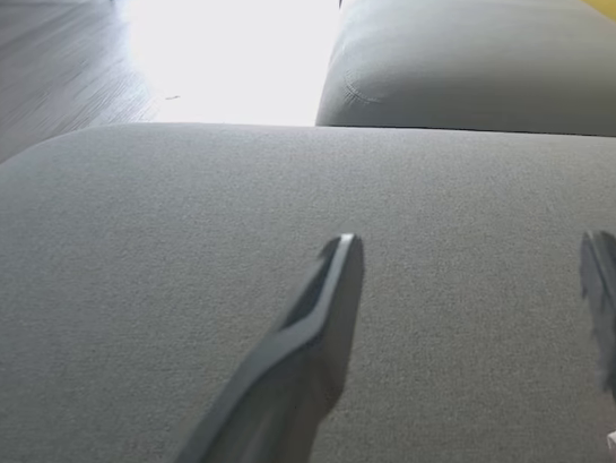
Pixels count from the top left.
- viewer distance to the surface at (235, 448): 69 mm
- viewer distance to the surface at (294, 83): 1645 mm
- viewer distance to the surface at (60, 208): 395 mm
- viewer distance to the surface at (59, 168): 450 mm
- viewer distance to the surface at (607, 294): 79 mm
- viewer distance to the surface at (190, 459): 69 mm
